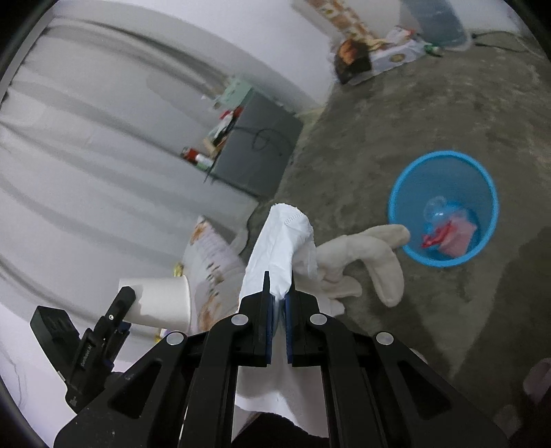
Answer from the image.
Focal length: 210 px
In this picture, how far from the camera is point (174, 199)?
1.100 m.

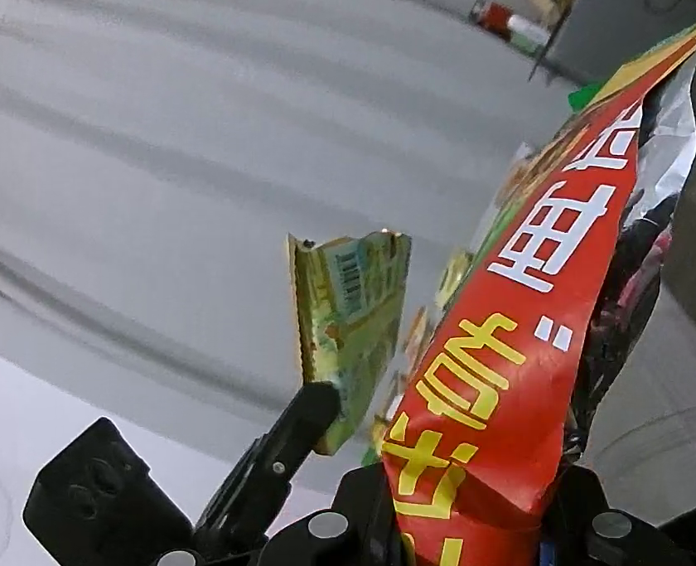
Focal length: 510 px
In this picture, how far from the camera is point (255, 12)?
1.182 m.

